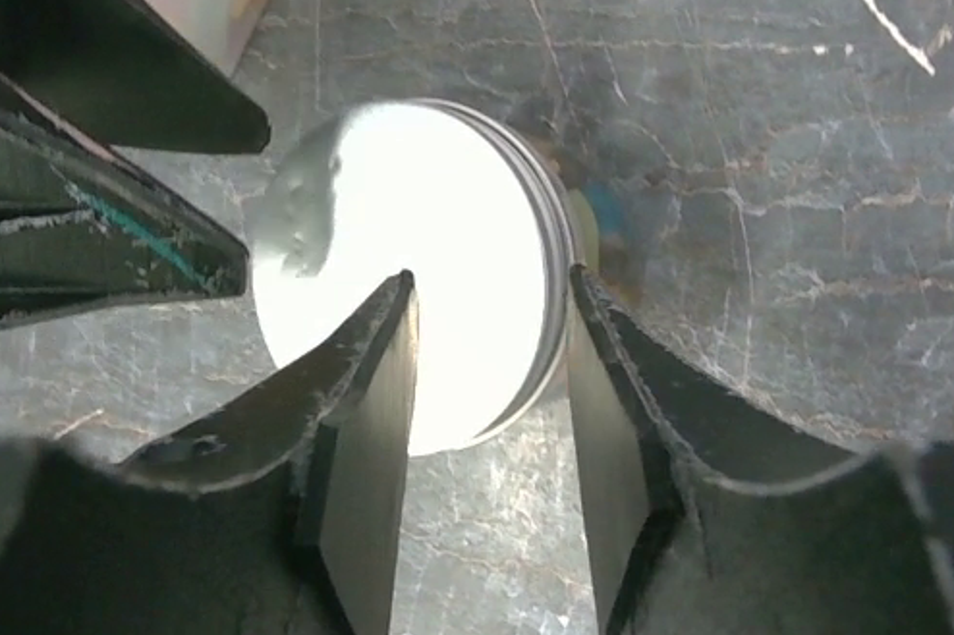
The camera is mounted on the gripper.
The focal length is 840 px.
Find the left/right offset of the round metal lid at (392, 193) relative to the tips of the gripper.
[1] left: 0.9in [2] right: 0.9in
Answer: 1
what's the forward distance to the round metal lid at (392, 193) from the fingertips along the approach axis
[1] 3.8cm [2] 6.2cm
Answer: 1
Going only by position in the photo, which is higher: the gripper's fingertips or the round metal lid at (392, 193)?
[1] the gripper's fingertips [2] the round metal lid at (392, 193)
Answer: 2
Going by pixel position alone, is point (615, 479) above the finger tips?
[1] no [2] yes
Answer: 1
